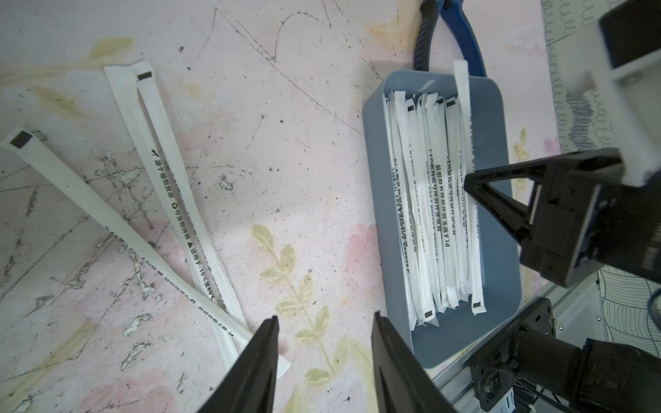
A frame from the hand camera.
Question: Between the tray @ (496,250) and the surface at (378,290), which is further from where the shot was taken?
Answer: The tray @ (496,250).

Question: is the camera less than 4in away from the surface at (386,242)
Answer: No.

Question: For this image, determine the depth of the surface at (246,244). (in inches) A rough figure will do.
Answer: 8in.

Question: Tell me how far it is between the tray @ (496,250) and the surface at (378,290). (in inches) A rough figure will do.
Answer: 7in.

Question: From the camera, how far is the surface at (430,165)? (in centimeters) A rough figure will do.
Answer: 27cm.

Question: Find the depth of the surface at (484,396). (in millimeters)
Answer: 309mm.

